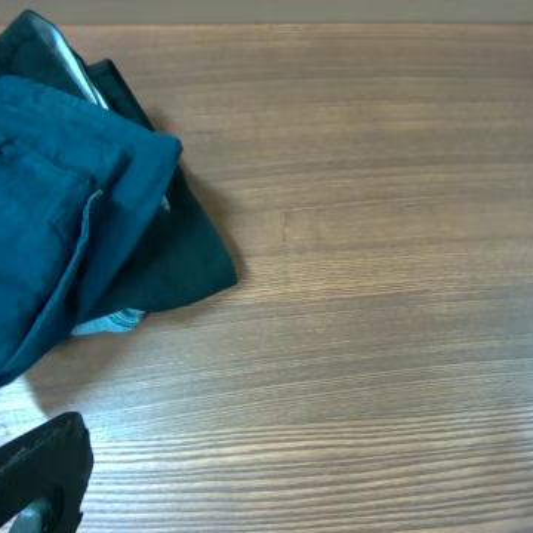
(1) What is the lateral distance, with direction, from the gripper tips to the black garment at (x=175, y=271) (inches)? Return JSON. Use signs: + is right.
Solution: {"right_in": -5}
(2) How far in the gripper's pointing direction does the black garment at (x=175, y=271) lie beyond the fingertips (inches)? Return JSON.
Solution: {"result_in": 13}
